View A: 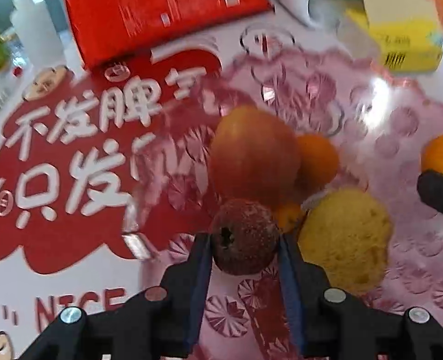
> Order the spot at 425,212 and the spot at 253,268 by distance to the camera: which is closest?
The spot at 253,268 is closer to the camera.
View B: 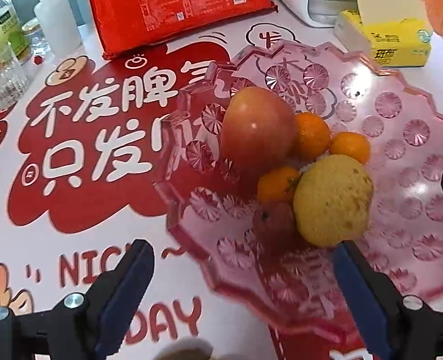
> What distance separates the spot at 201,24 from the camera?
I'd estimate 15.0 in.
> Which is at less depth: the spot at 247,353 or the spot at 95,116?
The spot at 247,353 is in front.
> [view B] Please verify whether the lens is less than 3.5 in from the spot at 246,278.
no
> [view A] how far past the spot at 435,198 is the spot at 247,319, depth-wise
About 1.4 in further away.
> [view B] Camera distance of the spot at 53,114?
Looks like 13.0 in.
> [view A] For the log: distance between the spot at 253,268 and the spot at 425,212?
Estimated: 6.9 in.
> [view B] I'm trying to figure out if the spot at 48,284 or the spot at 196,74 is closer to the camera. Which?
The spot at 48,284 is the nearer one.
